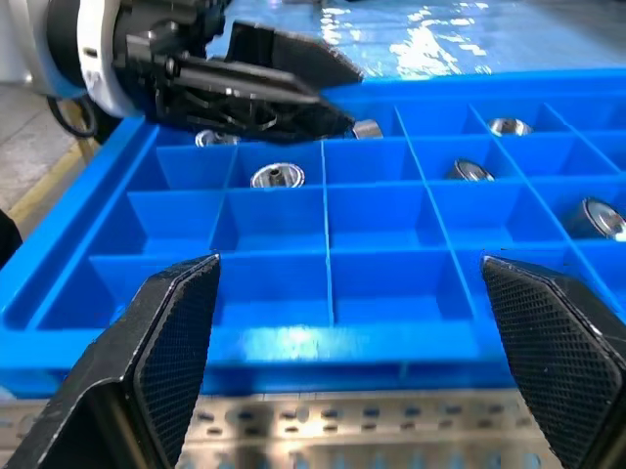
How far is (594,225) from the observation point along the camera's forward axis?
0.189 metres

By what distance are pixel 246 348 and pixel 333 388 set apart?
1.42 inches

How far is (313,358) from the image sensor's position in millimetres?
120

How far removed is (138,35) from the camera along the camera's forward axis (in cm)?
14.2

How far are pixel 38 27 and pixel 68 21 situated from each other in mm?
14

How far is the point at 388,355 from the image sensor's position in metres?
0.119

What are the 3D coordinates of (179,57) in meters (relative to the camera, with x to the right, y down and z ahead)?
(-0.048, -0.067, 0.145)

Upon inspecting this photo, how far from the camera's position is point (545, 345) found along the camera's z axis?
0.249 ft

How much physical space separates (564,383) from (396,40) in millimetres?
537

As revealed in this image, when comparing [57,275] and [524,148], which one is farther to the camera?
[524,148]

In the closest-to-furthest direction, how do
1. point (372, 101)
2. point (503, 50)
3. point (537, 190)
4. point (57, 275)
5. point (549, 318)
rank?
point (549, 318) < point (57, 275) < point (537, 190) < point (372, 101) < point (503, 50)

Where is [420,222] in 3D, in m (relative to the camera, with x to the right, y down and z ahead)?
(0.062, -0.007, 0.213)

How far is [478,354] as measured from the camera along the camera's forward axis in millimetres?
117

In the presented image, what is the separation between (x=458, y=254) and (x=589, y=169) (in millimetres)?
127

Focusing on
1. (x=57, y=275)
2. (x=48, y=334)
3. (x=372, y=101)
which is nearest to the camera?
(x=48, y=334)

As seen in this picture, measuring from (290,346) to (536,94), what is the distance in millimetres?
260

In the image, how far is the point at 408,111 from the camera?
0.275 metres

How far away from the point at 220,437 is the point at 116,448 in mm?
96

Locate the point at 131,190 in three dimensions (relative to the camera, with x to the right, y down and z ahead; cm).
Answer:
(-10.0, -2.6, 21.9)

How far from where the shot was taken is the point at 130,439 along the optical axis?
0.060 metres

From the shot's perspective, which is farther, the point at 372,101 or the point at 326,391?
the point at 372,101

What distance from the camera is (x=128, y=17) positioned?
0.483 ft

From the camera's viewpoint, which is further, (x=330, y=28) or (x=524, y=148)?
(x=330, y=28)
